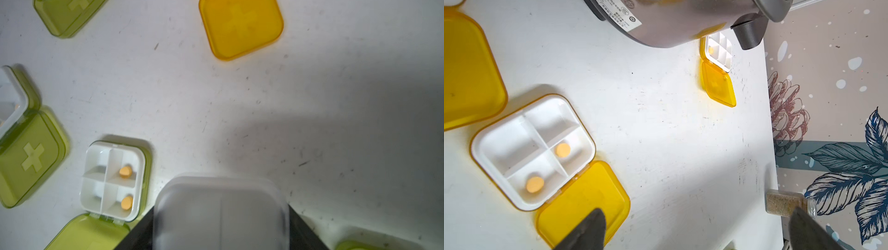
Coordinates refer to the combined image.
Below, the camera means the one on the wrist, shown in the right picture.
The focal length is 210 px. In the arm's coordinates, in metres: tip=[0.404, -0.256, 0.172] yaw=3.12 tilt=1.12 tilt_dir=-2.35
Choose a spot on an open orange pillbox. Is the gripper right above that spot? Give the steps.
Open orange pillbox: pixel (535, 150)
Where the gripper would land: (557, 187)
Gap right in the picture: about -0.017 m
Gap up in the picture: about 0.028 m
Picture right, in the arm's axes = (cos(yaw), sin(yaw)) = (cos(3.12), sin(3.12)) = (-1.000, 0.022)
Picture up, in the arm's axes = (-sin(yaw), cos(yaw)) = (-0.022, -1.000)
Move = gap right * picture right + gap up * picture up = -0.017 * (-1.000, 0.022) + 0.028 * (-0.022, -1.000) = (0.016, -0.028) m
Goal = tip + move = (0.404, -0.256) + (0.016, -0.028) = (0.420, -0.284) m
Distance to move = sqrt(0.016^2 + (-0.028)^2) = 0.032 m
Lined up (within 0.02 m)? 0.032 >= 0.02, so no
